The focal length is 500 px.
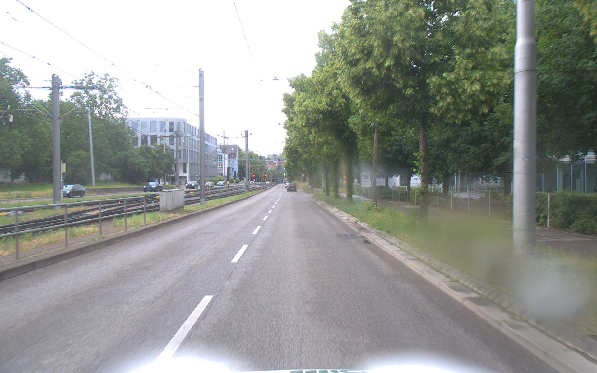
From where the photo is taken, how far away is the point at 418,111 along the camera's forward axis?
1437cm

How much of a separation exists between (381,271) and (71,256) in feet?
20.4

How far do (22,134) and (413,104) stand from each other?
62120mm

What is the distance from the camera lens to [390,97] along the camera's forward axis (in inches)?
632

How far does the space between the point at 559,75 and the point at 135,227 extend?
506 inches

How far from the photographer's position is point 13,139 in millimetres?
58332

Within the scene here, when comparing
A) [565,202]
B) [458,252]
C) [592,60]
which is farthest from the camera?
[565,202]

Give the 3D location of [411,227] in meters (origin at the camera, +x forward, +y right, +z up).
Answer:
(14.07, 3.03, -1.16)

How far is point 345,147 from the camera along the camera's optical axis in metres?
32.9

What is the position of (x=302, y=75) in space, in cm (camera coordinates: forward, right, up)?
(3343, -8, 687)

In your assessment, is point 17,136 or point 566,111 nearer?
point 566,111

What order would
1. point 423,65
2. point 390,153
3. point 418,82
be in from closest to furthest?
point 423,65 < point 418,82 < point 390,153

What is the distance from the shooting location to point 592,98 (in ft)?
46.0

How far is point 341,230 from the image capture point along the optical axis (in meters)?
17.0

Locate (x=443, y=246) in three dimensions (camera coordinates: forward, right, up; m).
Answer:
(10.67, 2.97, -1.27)

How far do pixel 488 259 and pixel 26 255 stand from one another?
339 inches

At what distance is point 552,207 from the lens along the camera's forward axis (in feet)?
54.8

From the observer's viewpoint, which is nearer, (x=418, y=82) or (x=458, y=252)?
(x=458, y=252)

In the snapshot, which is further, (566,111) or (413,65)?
(566,111)

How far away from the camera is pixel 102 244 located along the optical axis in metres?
11.9

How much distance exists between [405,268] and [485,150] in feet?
46.8

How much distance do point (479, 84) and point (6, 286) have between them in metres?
10.4

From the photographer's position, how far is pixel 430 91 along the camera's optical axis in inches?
525
